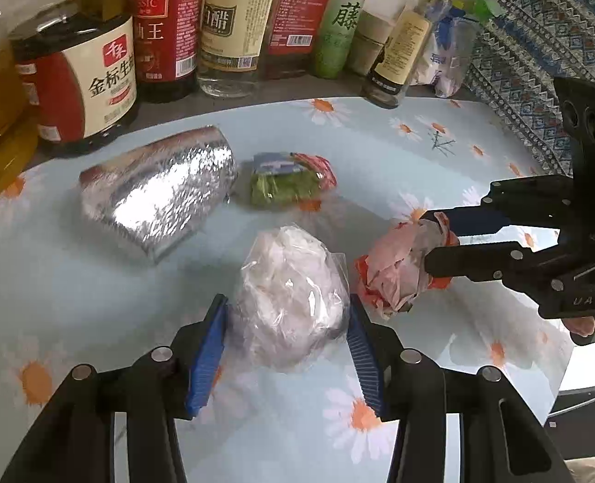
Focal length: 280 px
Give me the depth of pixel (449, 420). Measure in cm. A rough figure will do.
15
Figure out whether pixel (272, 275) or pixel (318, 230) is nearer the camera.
pixel (272, 275)
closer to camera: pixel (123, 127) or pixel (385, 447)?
pixel (385, 447)
